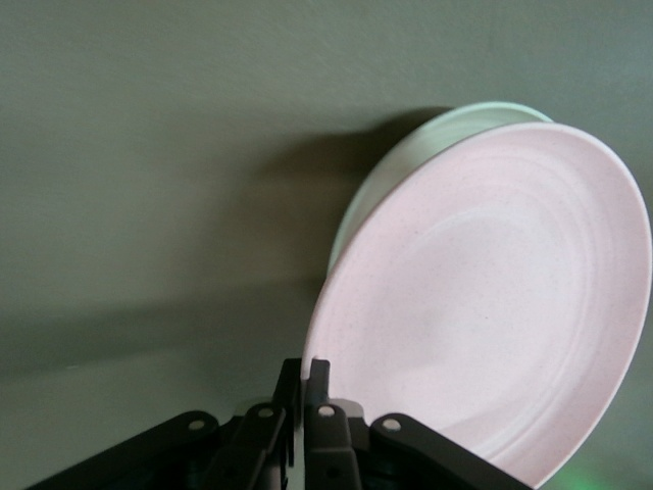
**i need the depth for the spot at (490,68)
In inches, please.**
9.0 in

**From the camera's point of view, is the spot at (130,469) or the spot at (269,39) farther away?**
The spot at (269,39)

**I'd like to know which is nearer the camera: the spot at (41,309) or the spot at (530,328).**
The spot at (41,309)

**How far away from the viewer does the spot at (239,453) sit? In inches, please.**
3.6 in

